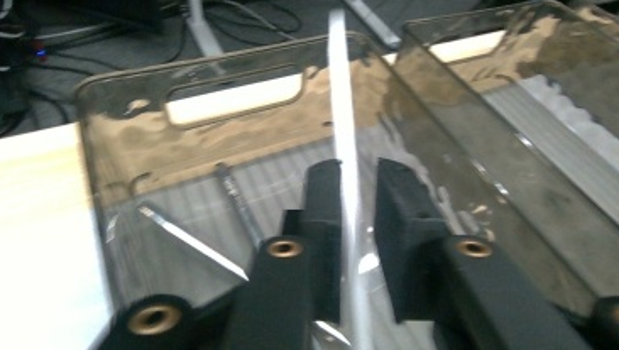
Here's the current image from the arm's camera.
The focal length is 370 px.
Between point (137,225) and point (173,2), which is further from where the shot was taken?
Point (173,2).
Where along the depth axis is point (560,333), counting from the camera?
Approx. 0.049 m.
What's the range from the camera to point (327,117)?
Approx. 0.264 m.
What is the Euclidean distance between point (560,333) and point (137,225)?
Approx. 0.205 m.
Which is closer: point (197,92), point (181,2)?
Point (197,92).
